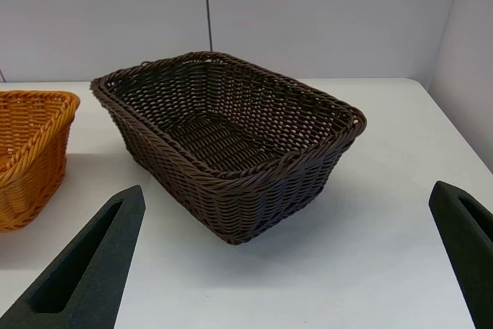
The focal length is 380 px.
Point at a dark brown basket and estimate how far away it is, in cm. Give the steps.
Position in the image: (239, 137)
Opposite edges: (164, 187), (263, 68)
Size in the image = sqrt((263 - 164)^2 + (187 - 68)^2) = 155 px
True size ≈ 19.5 cm
Depth = focal length * true size / size in the image = 380 * 19.5 / 155 = 47.8 cm
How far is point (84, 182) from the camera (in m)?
0.48
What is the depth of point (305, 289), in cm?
34.2
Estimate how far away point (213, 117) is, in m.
0.56
